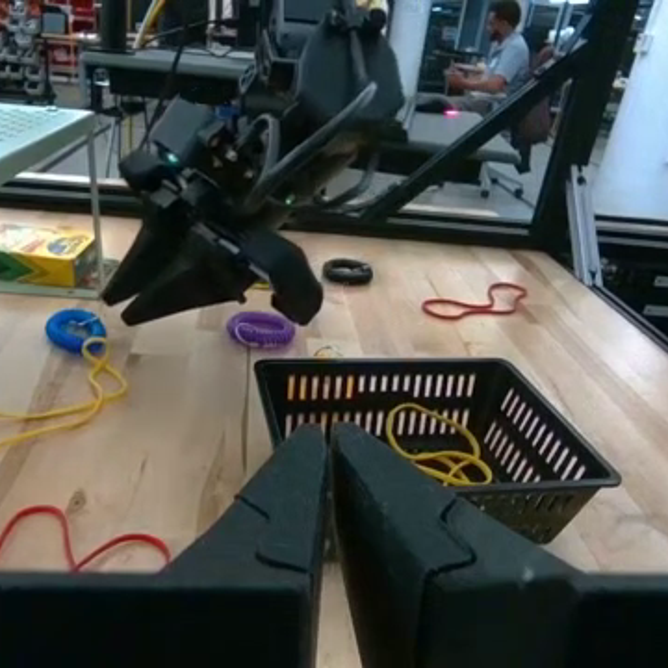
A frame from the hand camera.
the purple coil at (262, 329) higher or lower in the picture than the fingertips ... higher
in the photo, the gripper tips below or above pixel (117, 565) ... above
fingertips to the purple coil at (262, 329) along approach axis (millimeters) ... 362
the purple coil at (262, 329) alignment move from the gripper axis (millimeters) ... left: 21, down: 102
